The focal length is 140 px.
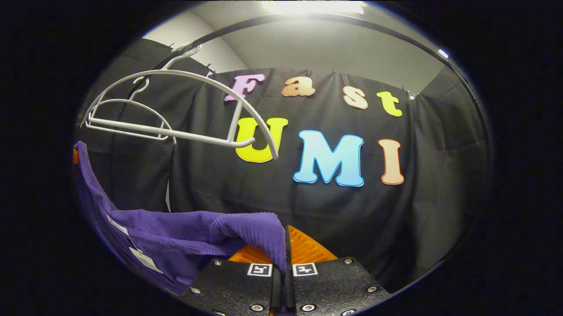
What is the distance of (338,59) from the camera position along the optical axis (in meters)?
1.547

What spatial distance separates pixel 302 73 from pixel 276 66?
174.5 cm

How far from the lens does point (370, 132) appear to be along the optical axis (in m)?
0.669

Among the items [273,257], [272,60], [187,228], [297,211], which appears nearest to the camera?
[273,257]

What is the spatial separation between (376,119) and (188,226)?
0.970 m

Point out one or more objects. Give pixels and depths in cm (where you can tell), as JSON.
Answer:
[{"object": "white hangers", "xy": [176, 109]}, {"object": "purple garment", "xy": [184, 228], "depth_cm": 13.2}, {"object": "curved rail", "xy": [352, 20]}]

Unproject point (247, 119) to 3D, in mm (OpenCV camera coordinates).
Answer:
(-207, -280, 781)

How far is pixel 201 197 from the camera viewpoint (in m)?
0.697

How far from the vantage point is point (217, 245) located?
0.130 m

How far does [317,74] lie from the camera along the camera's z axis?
833 millimetres

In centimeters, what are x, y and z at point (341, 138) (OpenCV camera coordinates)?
(30.5, -13.8, 68.2)

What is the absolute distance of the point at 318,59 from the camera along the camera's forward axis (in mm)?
1674

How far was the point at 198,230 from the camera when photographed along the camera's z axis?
136 millimetres

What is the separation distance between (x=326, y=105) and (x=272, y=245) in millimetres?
840

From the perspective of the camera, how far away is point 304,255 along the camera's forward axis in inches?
3.31

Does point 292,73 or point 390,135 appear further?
point 292,73

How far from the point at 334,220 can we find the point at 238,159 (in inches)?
23.54
